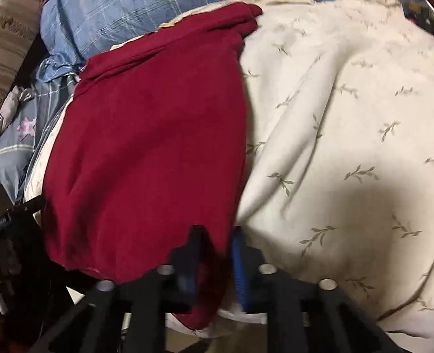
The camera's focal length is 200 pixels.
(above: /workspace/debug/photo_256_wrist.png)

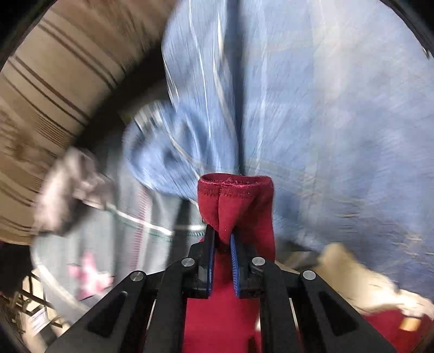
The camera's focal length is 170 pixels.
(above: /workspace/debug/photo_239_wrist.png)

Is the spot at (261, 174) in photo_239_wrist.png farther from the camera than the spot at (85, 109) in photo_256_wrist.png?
No.
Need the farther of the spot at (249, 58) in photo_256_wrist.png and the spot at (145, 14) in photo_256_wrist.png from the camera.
The spot at (145, 14) in photo_256_wrist.png.
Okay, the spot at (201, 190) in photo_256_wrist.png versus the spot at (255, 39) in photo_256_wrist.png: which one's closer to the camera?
The spot at (201, 190) in photo_256_wrist.png.
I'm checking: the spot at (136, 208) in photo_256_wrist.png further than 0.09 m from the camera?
Yes.
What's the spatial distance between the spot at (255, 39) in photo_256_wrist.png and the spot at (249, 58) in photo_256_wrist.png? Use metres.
Roughly 0.048 m.
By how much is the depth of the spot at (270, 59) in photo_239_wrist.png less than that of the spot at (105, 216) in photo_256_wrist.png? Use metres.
0.051 m.
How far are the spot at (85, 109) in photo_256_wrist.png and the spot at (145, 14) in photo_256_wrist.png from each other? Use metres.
Roughly 0.318 m.
